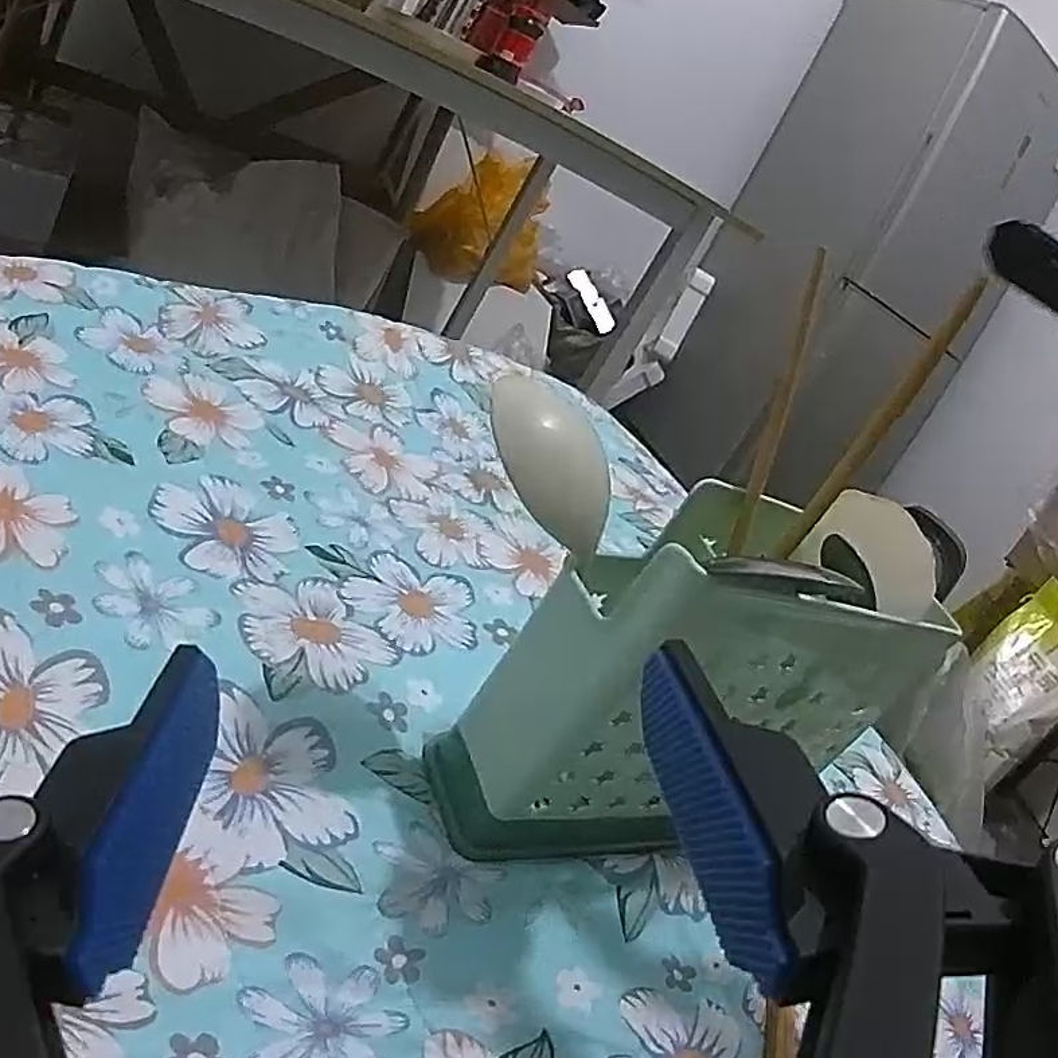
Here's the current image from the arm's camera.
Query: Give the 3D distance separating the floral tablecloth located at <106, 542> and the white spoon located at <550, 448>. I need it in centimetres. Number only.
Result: 18.0
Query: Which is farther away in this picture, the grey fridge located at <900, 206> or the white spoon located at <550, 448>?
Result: grey fridge
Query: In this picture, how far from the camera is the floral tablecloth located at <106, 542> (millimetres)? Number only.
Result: 311
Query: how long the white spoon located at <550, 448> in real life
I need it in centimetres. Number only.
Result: 5.9
